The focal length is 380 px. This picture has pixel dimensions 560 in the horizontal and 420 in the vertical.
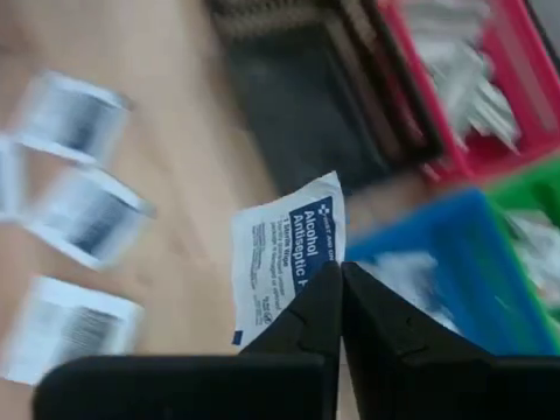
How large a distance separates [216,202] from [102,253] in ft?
0.241

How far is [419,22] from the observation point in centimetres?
28.3

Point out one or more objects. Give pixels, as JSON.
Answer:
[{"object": "alcohol pad packet", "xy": [282, 250]}]

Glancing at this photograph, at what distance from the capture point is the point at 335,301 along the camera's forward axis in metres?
0.078

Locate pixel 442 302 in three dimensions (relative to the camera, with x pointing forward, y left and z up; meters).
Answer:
(0.259, -0.115, -0.066)

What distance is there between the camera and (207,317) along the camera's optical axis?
0.763 ft

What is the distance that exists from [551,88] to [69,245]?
34.4 cm

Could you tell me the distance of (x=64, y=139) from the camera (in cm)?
24.1

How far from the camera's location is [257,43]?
278 millimetres

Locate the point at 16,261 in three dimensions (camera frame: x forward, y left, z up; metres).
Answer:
(0.220, 0.146, -0.029)

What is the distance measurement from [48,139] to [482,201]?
0.876 ft

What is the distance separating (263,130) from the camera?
0.871ft

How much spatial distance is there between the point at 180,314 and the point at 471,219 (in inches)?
7.49

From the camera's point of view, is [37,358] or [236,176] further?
[236,176]

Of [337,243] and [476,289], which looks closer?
[337,243]

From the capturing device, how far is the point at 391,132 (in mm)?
264

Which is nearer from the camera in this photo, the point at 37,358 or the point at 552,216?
the point at 37,358

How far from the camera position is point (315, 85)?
0.931 feet
